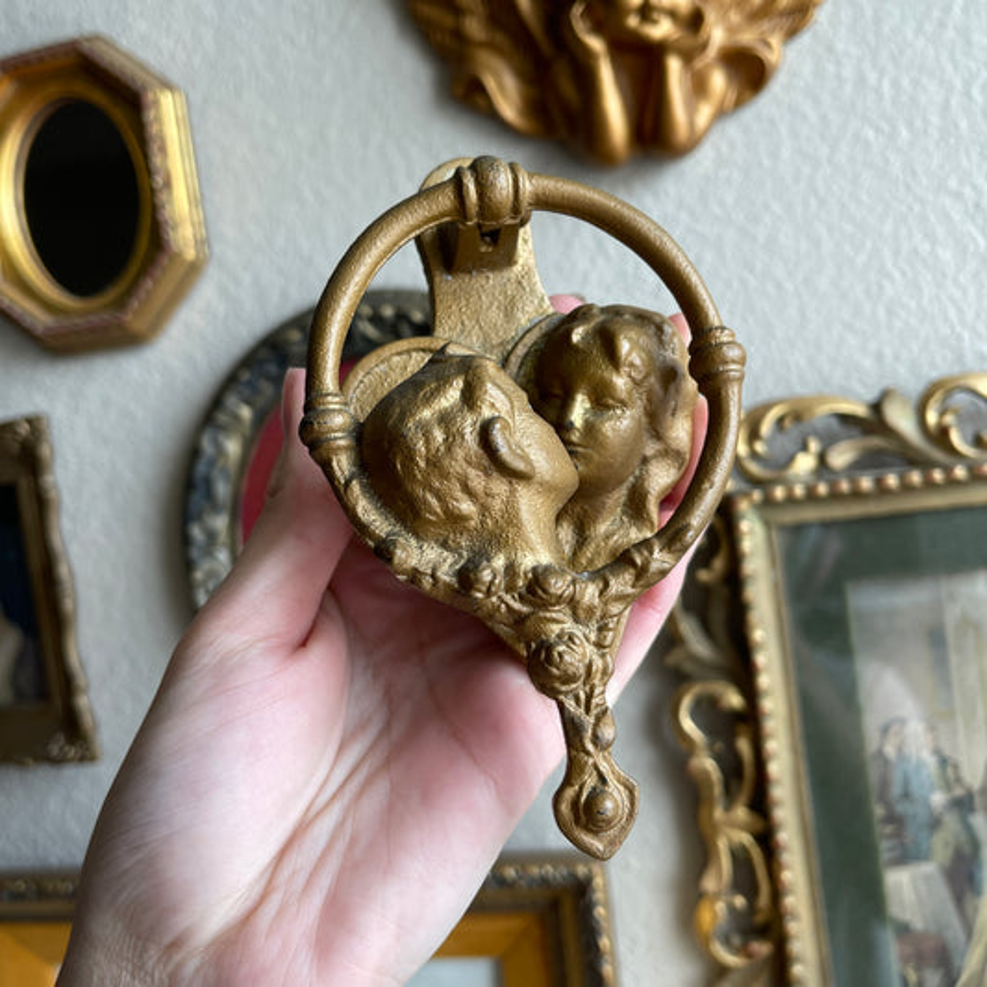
| 3D dist the mirror glass at <82, 199> to the point at <276, 234> | 0.09 m |
| the mirror glass at <82, 199> distance to camera | 0.78 m |
| straight-line distance the point at <871, 186> to the point at <986, 80> | 0.06 m |
| range to the point at <986, 80> | 0.69 m |
| camera depth of the point at <871, 186> | 0.70 m |
| depth at the point at <799, 250> | 0.71 m |
